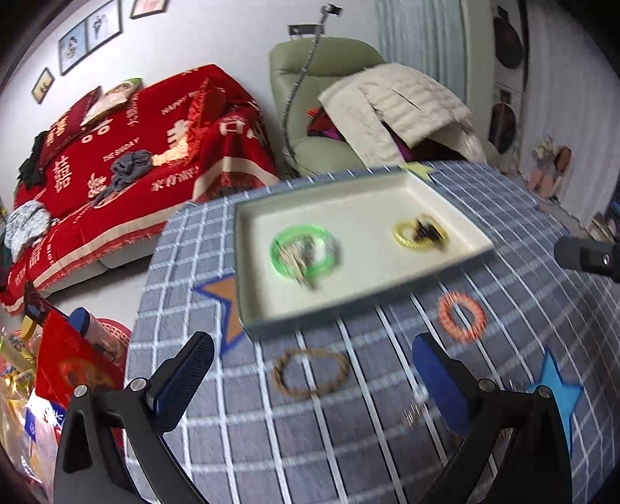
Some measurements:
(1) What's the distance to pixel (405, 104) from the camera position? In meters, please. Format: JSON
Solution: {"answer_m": 0.546}
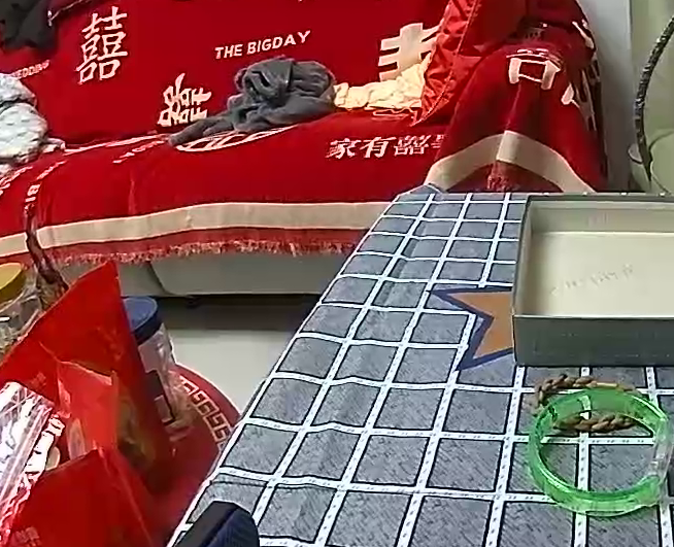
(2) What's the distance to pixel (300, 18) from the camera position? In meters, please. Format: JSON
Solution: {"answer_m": 1.736}
